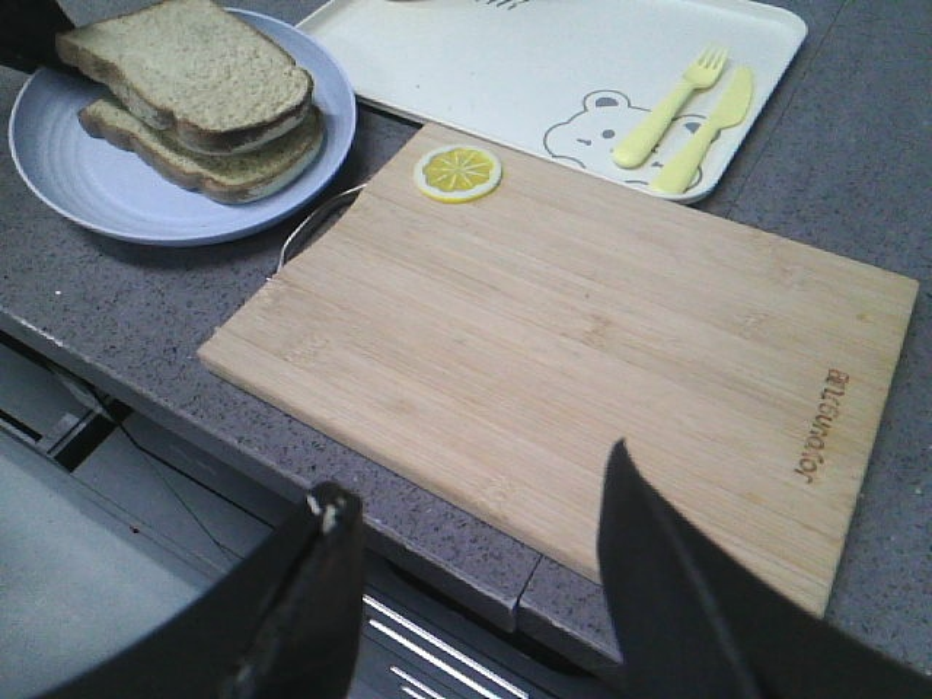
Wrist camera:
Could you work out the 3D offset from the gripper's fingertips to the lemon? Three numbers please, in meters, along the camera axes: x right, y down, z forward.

(-0.005, -0.137, 0.358)

